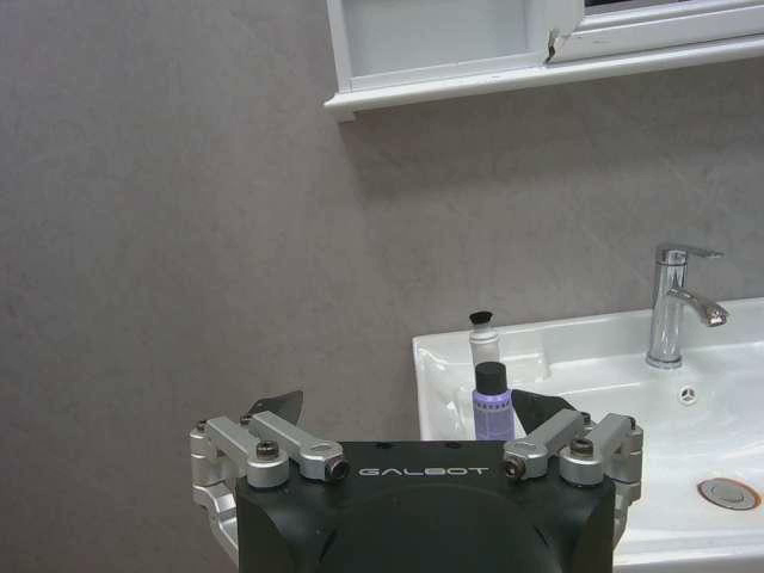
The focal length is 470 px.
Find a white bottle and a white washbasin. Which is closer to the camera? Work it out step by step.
White bottle: at (484, 339), depth ≈ 62.1 cm
White washbasin: at (587, 361), depth ≈ 78.3 cm
Comparison: 62.1 < 78.3
Closer to the camera: white bottle
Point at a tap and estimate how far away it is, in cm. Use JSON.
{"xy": [672, 297], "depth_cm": 69.9}
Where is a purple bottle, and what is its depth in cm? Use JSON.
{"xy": [492, 405], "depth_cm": 51.2}
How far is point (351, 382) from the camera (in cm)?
84.5
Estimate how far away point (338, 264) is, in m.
0.793
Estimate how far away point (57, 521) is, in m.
0.933
